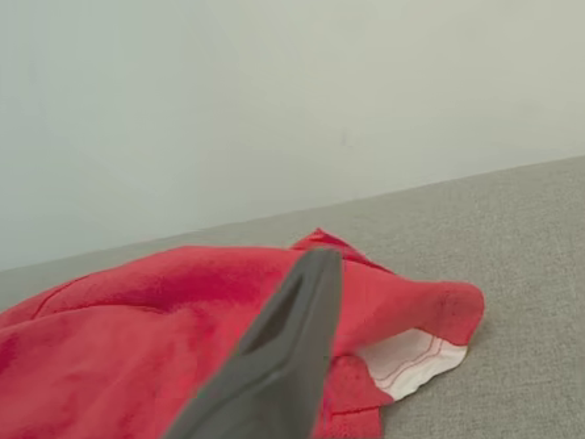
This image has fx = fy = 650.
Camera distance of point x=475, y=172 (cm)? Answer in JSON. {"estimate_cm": 62.7}
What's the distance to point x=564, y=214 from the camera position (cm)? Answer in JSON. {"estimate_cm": 35.8}
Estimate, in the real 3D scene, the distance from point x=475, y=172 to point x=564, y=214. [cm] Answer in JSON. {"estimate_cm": 27.3}
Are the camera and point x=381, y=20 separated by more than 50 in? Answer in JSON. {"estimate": false}
